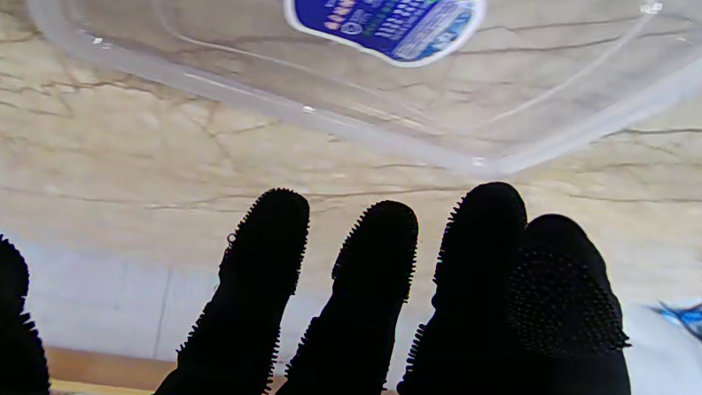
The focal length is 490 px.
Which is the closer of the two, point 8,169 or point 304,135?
point 304,135

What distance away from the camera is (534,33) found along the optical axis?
0.166m

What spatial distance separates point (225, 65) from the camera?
7.37 inches

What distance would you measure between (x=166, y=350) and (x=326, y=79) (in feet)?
1.462

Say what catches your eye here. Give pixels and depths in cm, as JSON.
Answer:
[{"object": "blue oval sticker", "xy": [384, 2], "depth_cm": 15.5}]

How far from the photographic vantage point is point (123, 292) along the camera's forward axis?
1.700 ft

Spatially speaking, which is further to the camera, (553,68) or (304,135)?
(304,135)

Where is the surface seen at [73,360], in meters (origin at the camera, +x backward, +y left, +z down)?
(-0.476, 0.298, 0.175)

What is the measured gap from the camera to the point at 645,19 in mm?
160

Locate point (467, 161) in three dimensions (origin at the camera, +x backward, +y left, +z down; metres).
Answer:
(-0.250, -0.055, -0.017)

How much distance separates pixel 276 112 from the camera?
0.218m

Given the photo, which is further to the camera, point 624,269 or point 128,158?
point 624,269

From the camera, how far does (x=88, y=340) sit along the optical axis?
0.488 metres

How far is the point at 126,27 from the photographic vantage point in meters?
0.169

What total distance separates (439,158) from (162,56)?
13.8 cm

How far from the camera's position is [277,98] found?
0.678 ft

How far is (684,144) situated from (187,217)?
30.6 cm

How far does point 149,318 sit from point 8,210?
19.8 centimetres
